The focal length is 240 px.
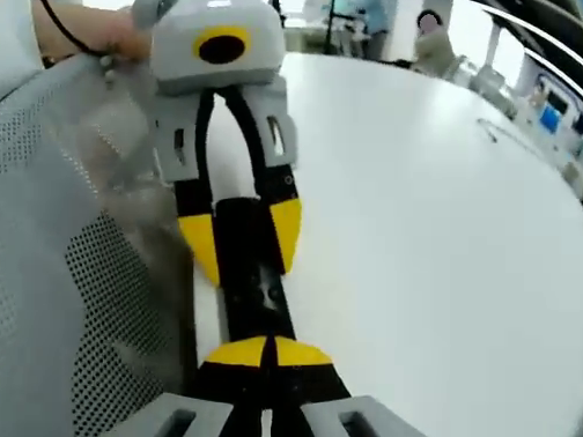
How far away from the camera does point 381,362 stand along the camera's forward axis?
0.132 m

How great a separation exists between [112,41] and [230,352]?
23.7 centimetres

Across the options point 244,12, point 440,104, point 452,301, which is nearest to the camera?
point 244,12

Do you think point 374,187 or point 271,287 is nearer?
point 271,287

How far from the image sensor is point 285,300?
0.473 feet

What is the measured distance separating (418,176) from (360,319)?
7.64 inches

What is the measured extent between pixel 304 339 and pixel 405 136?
31.6 cm

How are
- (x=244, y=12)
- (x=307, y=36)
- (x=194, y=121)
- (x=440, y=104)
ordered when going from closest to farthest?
(x=244, y=12) < (x=194, y=121) < (x=440, y=104) < (x=307, y=36)

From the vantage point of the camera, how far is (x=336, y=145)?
284 mm

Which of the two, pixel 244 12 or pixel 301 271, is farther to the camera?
pixel 301 271

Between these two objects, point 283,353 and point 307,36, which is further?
point 307,36

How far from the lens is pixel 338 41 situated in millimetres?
1672

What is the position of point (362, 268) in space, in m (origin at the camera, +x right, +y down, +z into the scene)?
(0.054, 0.038, 0.178)

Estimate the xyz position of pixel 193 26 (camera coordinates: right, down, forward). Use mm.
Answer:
(-39, -83, 74)

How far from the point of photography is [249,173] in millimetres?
233

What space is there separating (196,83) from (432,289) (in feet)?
0.729

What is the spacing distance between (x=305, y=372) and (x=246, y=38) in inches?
5.52

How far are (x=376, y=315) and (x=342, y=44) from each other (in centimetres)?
221.3

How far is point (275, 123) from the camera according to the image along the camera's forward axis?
14.7 centimetres

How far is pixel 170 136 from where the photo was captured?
0.425 feet

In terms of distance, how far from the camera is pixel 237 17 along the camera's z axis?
0.077m

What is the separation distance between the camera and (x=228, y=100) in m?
0.150

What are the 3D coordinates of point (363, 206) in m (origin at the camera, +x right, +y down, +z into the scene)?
(0.067, -0.011, 0.221)
